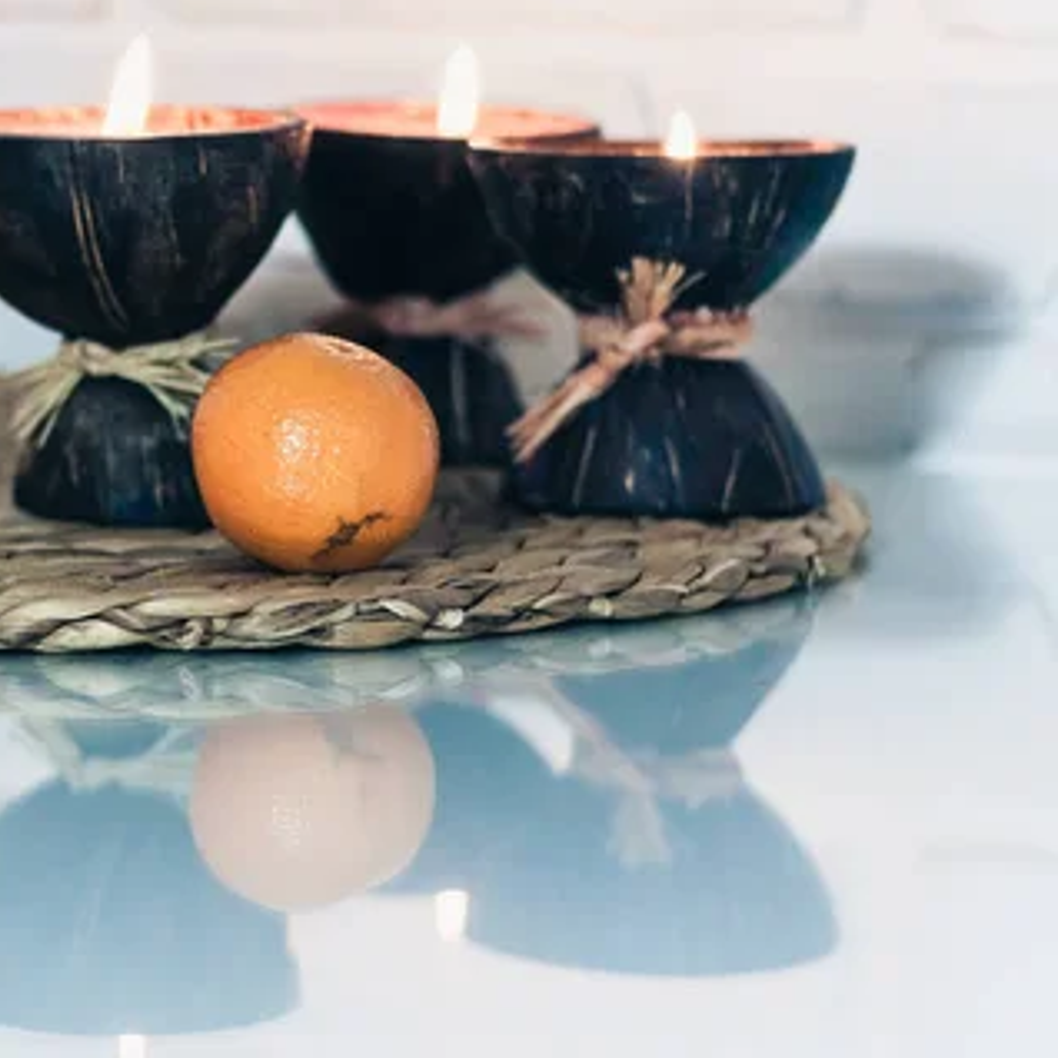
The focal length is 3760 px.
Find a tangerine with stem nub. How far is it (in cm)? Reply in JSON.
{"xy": [314, 454], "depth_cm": 91.2}
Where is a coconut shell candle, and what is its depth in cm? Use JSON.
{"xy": [118, 277], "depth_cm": 97.0}
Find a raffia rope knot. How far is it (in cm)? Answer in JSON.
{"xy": [633, 347], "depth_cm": 99.1}
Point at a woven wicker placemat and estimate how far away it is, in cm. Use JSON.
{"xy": [71, 583], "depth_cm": 92.5}
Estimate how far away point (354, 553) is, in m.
0.931
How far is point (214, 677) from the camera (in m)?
0.899
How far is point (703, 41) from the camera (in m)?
1.160
